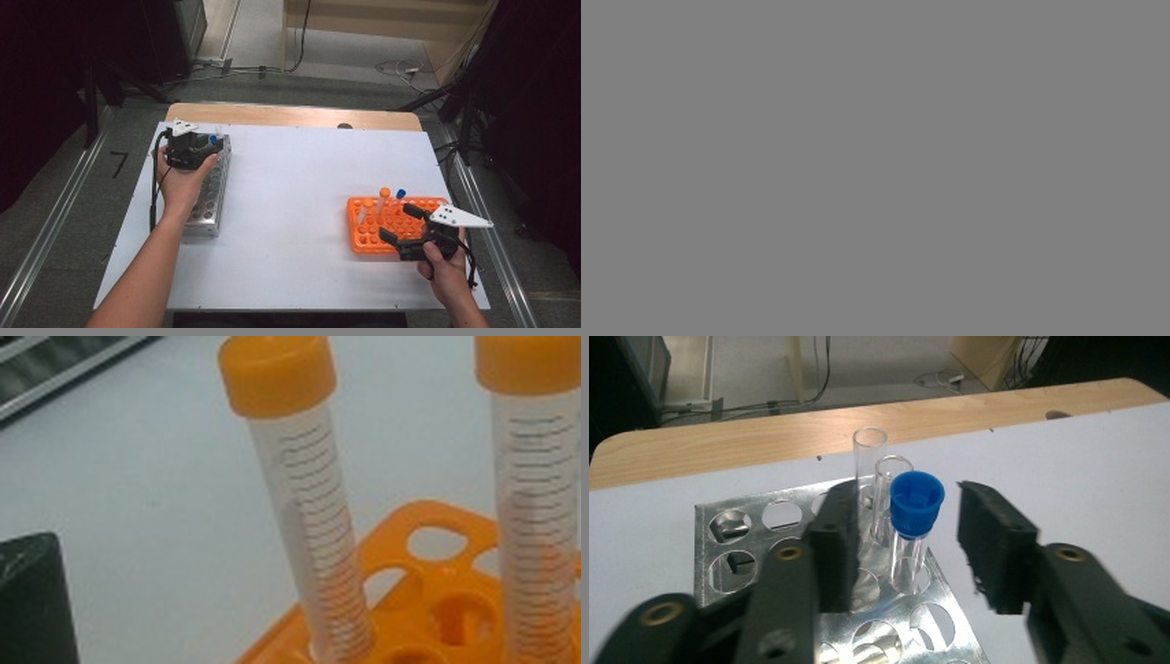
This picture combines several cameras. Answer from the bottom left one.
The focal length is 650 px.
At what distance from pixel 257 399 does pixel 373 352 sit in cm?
28.8

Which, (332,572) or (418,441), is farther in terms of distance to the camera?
(418,441)

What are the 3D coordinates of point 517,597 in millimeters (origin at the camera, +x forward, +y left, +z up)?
(137, -50, -21)

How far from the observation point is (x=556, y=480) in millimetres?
120

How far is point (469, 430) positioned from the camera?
1.024 ft

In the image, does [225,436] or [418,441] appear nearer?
[418,441]

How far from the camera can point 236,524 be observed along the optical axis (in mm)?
294

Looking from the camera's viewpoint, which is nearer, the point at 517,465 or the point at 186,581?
the point at 517,465

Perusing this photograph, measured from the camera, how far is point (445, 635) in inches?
6.79

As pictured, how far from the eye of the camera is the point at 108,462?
0.360 meters

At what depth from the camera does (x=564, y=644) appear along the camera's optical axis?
0.463ft

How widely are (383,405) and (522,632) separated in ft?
0.720

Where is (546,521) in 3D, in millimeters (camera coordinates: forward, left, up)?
(125, -51, -4)

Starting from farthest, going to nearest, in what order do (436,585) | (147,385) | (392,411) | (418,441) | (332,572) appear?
(147,385), (392,411), (418,441), (436,585), (332,572)

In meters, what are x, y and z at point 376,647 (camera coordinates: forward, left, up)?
(0.164, -0.023, -0.038)

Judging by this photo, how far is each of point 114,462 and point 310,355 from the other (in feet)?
0.848

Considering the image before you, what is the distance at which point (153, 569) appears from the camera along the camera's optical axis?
28.4 centimetres

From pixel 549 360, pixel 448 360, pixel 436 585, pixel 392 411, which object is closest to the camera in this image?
pixel 549 360

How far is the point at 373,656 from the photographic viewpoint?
0.162 metres

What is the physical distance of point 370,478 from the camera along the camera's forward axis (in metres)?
0.300

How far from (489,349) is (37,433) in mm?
345

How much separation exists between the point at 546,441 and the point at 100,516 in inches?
9.84
